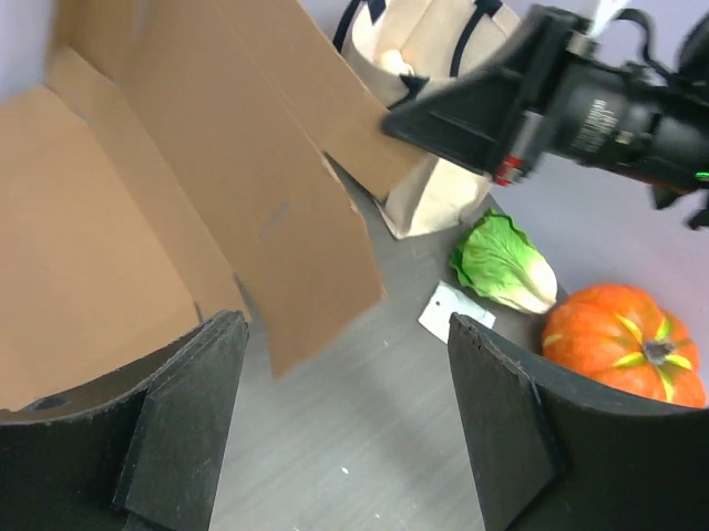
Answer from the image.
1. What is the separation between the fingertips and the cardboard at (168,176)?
About 15.1 in
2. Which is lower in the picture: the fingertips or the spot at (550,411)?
The spot at (550,411)
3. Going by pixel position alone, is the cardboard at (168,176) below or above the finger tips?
Above
